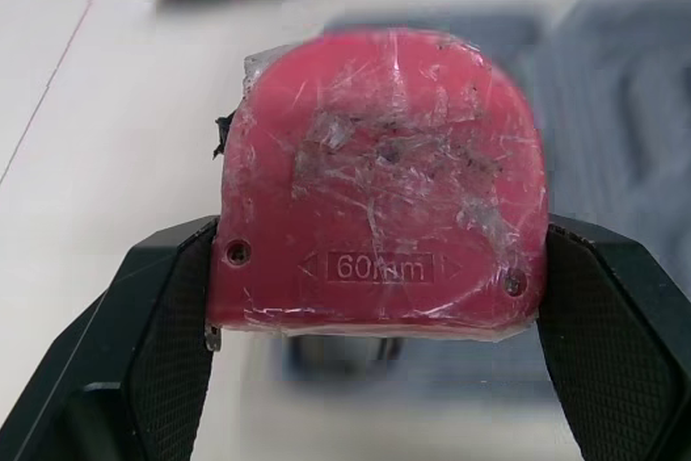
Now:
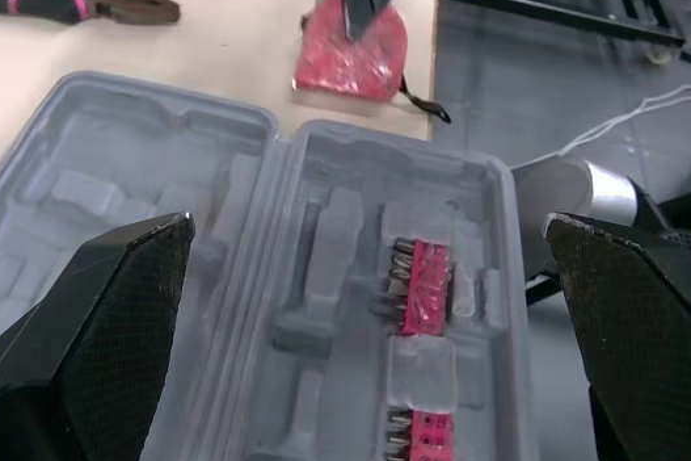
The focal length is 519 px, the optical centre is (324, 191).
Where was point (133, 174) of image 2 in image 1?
hidden
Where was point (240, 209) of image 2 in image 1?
[533, 106]
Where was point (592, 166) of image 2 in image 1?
out of view
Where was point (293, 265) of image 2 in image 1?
[610, 146]
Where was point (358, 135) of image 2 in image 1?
[628, 5]
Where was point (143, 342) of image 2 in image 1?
on the gripper
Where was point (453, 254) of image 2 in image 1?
out of view
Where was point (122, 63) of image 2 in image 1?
[352, 9]
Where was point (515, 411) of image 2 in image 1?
out of view
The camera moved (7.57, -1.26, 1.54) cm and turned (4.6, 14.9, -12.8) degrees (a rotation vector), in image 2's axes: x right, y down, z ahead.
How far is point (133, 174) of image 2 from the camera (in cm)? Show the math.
Same point in image 1: hidden, so can't triangulate
Depth by eye ~ 25.8 cm
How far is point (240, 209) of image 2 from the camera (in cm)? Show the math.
Same point in image 1: (533, 106)
Lens distortion: small
With the camera's turn undone = (533, 106) rotated by (-4.6, -14.9, 12.8) degrees = (396, 183)
Parallax in x = 396 - 240 = 156 px
Pixels from centre = 396 - 324 = 72 px
Depth = (focal length * move right - pixels from centre * move ahead) / parallax = (519 * 7.57 - 72 * 1.54) / 156 = (3928.83 - 110.88) / 156 = 3817.95 / 156 = 24.5 cm
